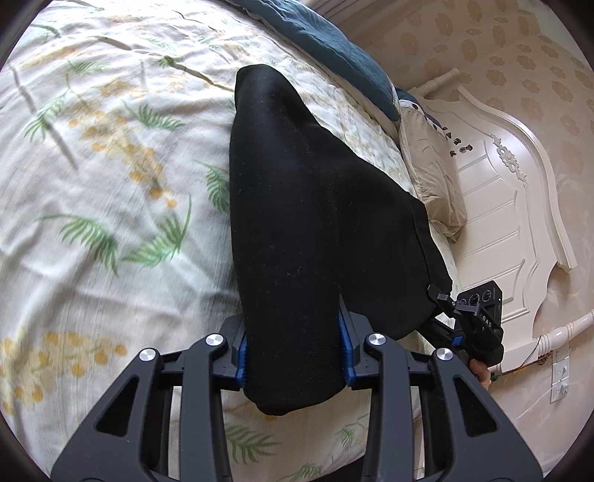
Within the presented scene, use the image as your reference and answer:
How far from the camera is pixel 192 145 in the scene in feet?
0.473

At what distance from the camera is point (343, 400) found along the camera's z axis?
0.154 m

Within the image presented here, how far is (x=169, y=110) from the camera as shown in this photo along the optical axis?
0.442 feet

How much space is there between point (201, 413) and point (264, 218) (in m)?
0.082

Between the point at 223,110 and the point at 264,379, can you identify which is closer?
the point at 264,379

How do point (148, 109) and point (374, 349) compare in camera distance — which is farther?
point (148, 109)

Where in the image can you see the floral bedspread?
[92, 177]

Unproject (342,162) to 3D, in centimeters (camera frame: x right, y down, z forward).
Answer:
(4.0, -6.6, 18.5)

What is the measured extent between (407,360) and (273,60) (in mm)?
465

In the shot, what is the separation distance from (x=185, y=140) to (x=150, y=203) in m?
0.060

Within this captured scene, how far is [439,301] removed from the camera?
0.692 feet

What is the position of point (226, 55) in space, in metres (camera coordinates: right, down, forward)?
(-0.095, -0.252, 0.226)

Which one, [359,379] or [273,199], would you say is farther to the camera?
[273,199]

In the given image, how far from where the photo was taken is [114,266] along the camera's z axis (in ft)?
0.279

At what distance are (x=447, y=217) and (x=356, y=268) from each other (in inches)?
26.82

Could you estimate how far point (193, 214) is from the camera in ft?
0.422

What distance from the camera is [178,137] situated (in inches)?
5.39

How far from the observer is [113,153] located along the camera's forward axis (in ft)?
0.317
